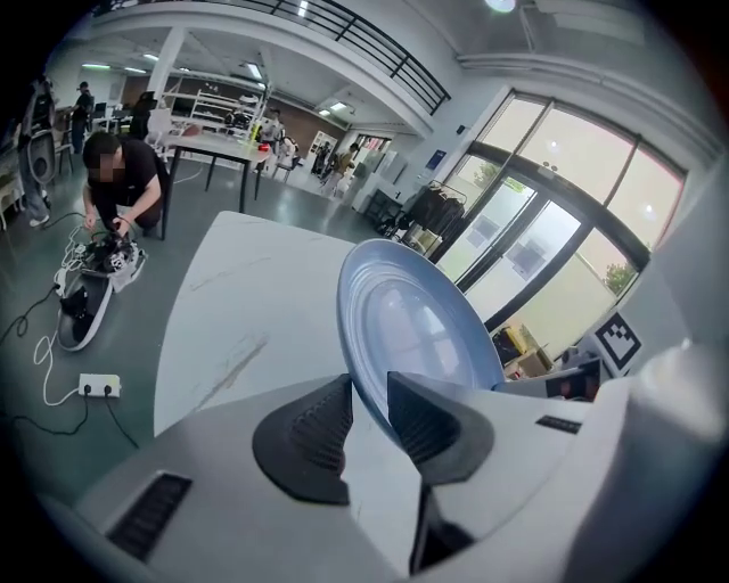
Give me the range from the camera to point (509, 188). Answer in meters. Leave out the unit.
2.106
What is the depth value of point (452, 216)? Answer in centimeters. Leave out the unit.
254.9
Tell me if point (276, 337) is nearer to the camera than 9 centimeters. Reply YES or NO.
NO
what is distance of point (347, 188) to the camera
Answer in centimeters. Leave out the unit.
469.2
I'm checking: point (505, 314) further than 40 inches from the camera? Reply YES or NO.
YES
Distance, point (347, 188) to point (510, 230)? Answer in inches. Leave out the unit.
170.8
